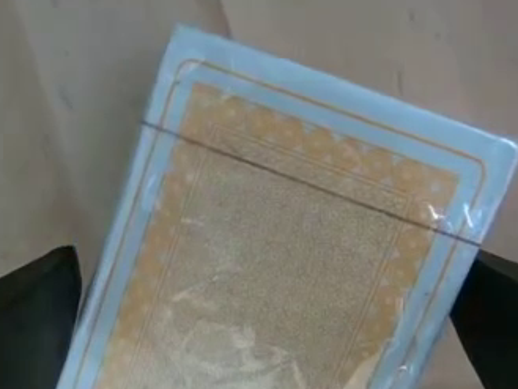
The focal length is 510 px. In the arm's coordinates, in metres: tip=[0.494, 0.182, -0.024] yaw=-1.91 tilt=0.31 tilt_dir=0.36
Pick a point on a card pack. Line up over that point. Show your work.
Card pack: pixel (276, 285)
Where the gripper would land: (276, 272)
Offset right in the picture ≈ 0.001 m
Offset up in the picture ≈ 0.005 m, after correcting for the viewing angle (in raw pixels, the point is below the landing spot)
Picture right, in the arm's axes = (cos(yaw), sin(yaw)) = (cos(-1.91), sin(-1.91)) = (-0.333, -0.943)
Picture up, in the arm's axes = (-sin(yaw), cos(yaw)) = (0.943, -0.333)
Move = offset right × picture right + offset up × picture up = 0.001 × (-0.333, -0.943) + 0.005 × (0.943, -0.333) = (0.004, -0.003) m
New position = tip + move = (0.494, 0.182) + (0.004, -0.003) = (0.498, 0.179) m
Length of the move = √(0.004² + (-0.003)²) = 0.005 m
Lined up to begin with (within 0.02 m)? 0.005 < 0.02, so yes
